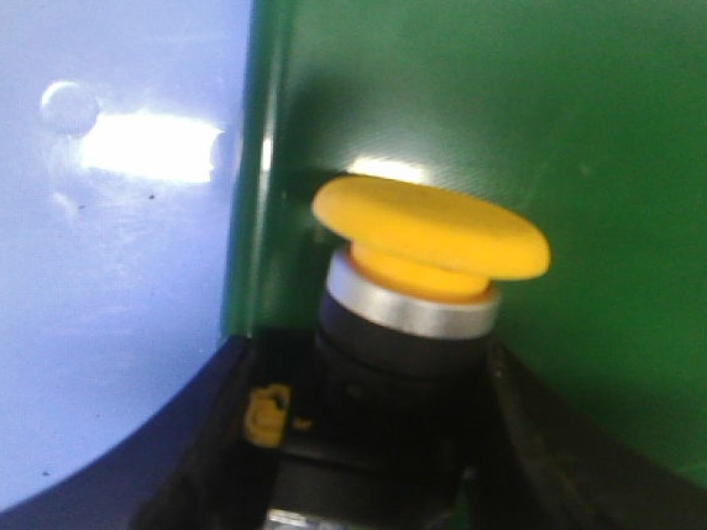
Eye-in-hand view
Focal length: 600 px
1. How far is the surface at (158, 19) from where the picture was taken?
approximately 18.0 cm
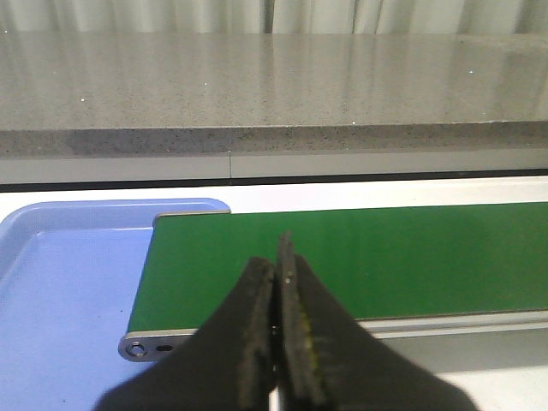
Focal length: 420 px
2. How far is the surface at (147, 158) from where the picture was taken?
approximately 58.9 cm
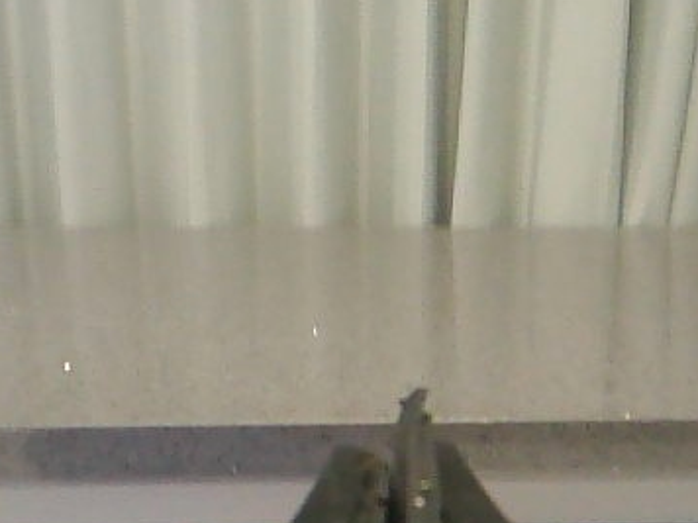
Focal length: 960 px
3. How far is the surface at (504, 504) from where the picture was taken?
approximately 64.1 cm
